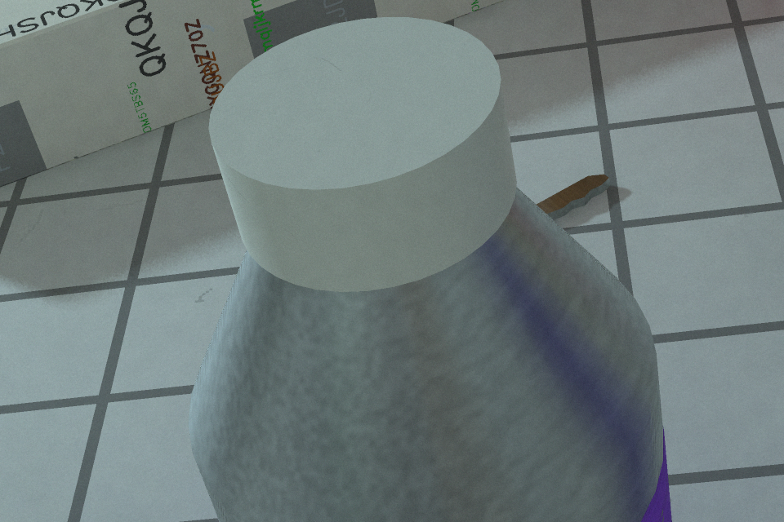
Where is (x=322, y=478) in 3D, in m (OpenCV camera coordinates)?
(-0.007, 0.023, 0.156)

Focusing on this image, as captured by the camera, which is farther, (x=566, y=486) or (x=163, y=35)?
(x=163, y=35)

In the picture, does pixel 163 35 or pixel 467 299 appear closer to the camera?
pixel 467 299

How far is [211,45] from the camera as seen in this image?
38.5cm

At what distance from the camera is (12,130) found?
0.378 meters

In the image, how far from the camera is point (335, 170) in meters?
0.142

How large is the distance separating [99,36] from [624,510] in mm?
244

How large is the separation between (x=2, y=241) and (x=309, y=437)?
0.757ft

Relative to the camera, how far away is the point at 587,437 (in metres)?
0.158

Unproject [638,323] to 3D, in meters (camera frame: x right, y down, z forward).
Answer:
(0.028, 0.007, 0.172)

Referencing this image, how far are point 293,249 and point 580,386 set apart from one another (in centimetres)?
3.5

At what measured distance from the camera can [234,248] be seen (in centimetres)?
34.9

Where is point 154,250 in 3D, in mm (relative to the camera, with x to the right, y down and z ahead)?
(-56, -2, 354)

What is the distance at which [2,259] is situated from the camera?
362 millimetres

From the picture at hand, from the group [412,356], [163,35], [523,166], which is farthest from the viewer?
[163,35]

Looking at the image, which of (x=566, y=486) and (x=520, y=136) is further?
(x=520, y=136)

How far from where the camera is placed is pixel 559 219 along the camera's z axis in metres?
0.336

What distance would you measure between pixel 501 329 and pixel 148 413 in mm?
172

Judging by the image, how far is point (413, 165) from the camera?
0.140m

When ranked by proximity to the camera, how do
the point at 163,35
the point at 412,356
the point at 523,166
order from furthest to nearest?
the point at 163,35 → the point at 523,166 → the point at 412,356

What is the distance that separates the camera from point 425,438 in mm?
152

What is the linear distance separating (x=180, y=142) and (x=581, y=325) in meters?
0.242
